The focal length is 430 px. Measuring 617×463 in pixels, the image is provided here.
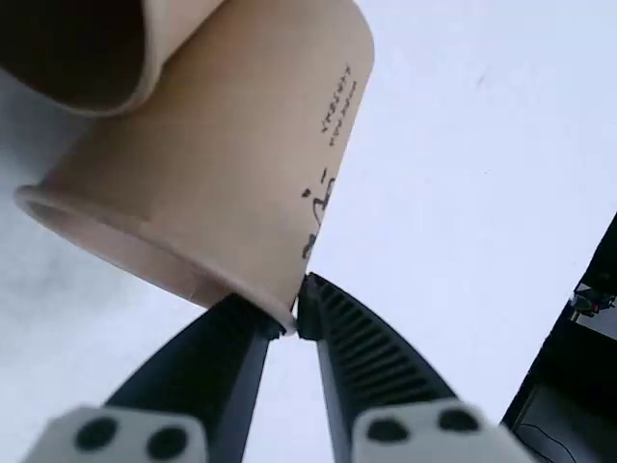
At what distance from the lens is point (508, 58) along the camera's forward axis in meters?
0.255

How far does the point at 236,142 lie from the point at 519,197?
25.5cm

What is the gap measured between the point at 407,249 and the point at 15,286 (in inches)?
7.09

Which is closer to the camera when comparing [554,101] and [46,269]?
[46,269]

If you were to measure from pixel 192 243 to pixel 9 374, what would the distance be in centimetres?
10.0

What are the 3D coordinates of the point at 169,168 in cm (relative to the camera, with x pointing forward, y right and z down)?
(9.2, -3.1, -1.3)

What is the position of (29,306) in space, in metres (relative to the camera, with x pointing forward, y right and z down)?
(0.139, -0.092, 0.024)

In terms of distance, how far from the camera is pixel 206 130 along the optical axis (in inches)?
3.83

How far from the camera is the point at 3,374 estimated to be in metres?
0.139

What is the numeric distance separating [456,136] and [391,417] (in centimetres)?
19.7

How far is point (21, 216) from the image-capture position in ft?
0.432

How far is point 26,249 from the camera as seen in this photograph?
134 millimetres

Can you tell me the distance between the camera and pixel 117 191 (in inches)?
3.48

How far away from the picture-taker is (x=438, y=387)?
0.291ft

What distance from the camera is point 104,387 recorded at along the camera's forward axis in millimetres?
160

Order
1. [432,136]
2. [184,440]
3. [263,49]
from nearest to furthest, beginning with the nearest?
1. [184,440]
2. [263,49]
3. [432,136]

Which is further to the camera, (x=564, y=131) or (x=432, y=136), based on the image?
(x=564, y=131)

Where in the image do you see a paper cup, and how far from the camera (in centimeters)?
[232,174], 9.8 centimeters
